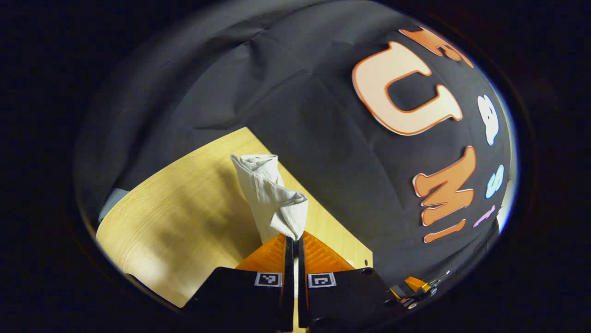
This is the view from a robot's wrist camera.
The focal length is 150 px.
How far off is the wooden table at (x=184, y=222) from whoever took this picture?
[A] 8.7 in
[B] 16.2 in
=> A
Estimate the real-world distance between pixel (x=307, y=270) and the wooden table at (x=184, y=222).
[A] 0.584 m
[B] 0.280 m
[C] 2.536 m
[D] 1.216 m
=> B
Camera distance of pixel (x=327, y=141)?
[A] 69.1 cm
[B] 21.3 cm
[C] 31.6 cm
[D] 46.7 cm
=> D
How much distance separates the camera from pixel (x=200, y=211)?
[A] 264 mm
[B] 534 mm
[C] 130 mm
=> A
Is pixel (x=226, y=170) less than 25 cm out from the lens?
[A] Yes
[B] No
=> B
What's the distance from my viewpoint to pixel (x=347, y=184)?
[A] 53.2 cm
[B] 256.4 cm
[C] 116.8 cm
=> A
